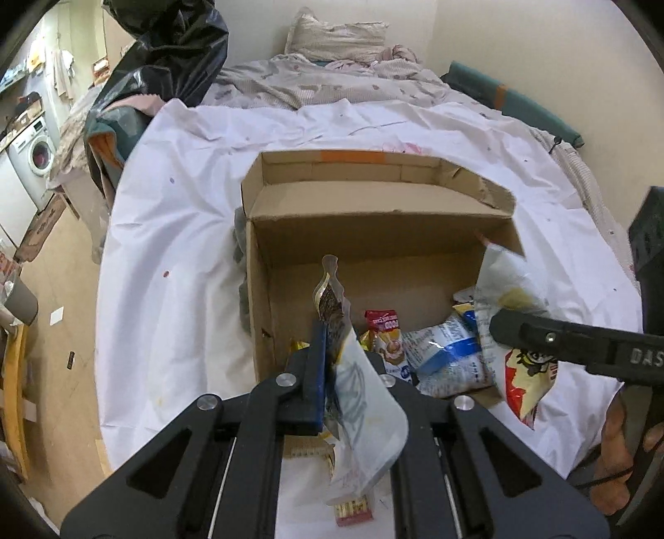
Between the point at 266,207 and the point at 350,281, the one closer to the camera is the point at 266,207.
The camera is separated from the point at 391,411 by 6.3 centimeters.
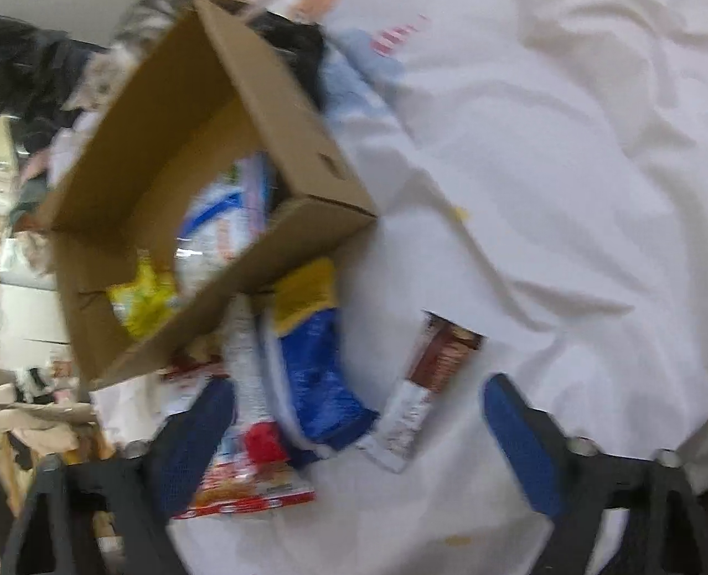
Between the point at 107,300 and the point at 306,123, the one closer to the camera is the point at 306,123.
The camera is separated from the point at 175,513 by 6.4 centimeters.
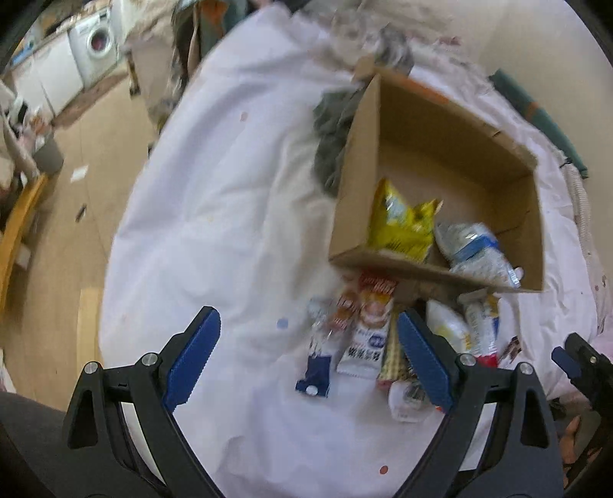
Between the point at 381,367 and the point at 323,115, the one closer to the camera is the point at 381,367.
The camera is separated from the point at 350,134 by 25.7 centimeters.
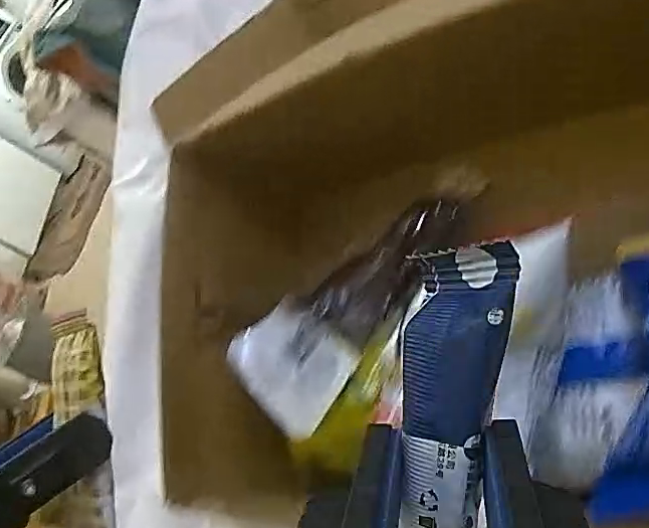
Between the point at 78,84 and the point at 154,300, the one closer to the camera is the point at 154,300.
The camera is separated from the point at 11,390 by 152.5 centimeters.
